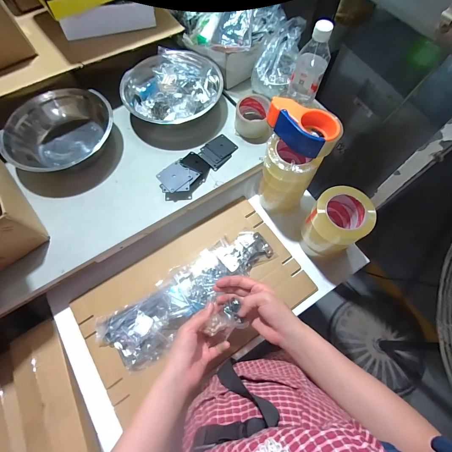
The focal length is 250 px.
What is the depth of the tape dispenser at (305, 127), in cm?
48.4
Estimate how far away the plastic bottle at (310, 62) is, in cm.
52.7
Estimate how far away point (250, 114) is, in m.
0.600
